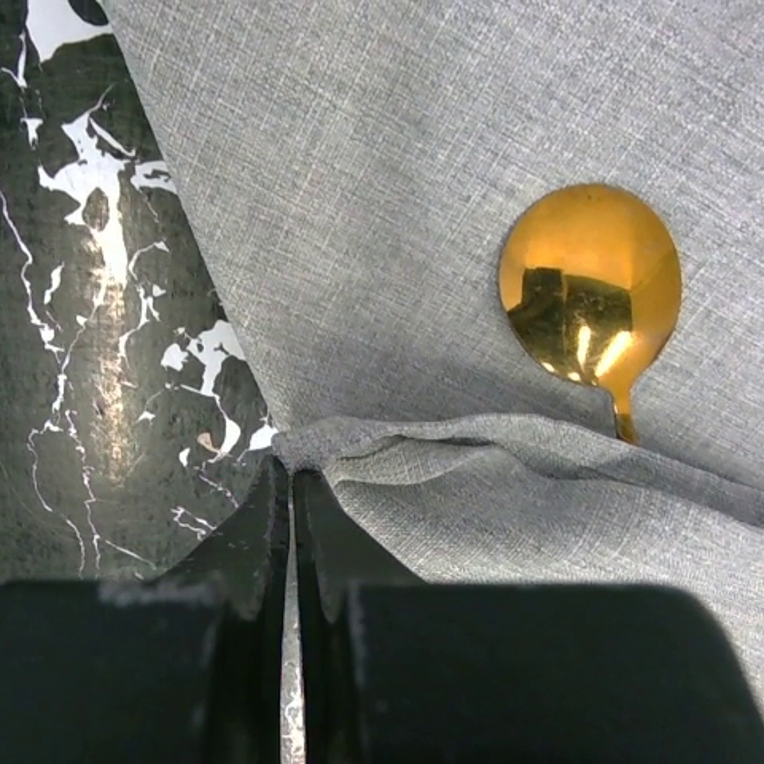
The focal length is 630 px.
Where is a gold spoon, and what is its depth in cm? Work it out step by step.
Location: (591, 274)
Endpoints: (559, 376), (622, 189)
Size in the image = √((622 − 559)² + (376 − 189)²) = 197 px
Physical size ≈ 4.5 cm
Distance from the camera = focal length × physical size ÷ size in the image = 630 × 4.5 ÷ 197 = 14.4 cm
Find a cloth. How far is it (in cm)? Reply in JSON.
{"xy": [358, 147], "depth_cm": 13.9}
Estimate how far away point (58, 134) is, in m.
0.143
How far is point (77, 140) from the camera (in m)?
0.144
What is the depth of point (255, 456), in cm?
17.8
